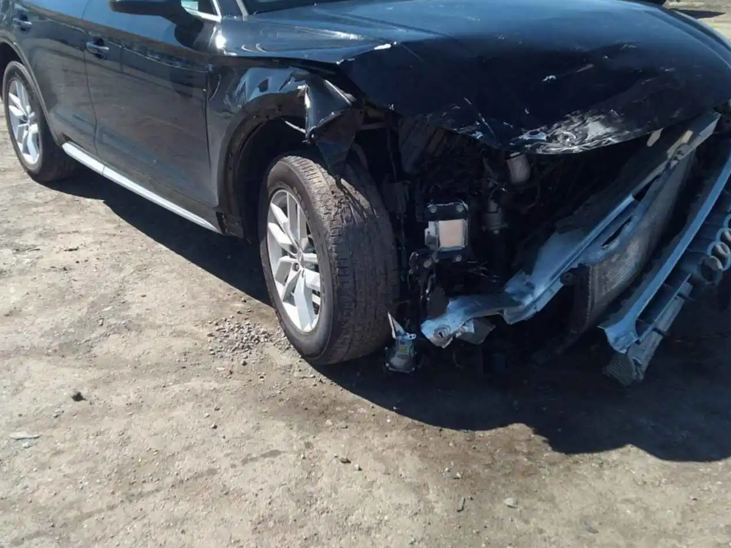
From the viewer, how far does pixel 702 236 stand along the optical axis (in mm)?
3364

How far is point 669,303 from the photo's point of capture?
320 centimetres

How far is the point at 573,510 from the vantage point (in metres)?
2.75

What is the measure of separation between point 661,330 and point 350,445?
125 centimetres

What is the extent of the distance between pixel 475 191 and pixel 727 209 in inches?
44.5

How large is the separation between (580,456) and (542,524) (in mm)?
397

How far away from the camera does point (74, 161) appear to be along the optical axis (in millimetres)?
5826

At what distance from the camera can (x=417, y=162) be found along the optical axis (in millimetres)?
3055

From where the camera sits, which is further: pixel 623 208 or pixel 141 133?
pixel 141 133

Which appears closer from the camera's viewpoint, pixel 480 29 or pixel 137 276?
pixel 480 29

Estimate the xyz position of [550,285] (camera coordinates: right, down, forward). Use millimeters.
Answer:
(659, 41, 2968)

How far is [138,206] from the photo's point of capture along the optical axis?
5.68 m

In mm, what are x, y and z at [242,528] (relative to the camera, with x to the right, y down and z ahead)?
(-396, 817, 2711)

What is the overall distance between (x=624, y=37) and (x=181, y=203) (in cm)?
222

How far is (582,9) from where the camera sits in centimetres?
349

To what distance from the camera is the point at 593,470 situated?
2.93 metres

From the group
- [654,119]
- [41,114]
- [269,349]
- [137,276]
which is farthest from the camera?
[41,114]

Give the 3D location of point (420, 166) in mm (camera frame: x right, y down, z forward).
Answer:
(206, -403, 3066)

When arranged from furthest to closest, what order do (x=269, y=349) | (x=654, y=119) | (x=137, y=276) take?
(x=137, y=276), (x=269, y=349), (x=654, y=119)

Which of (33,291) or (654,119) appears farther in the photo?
(33,291)

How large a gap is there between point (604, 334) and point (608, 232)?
0.68 meters

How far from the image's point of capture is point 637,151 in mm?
3163

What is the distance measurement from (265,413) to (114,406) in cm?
63
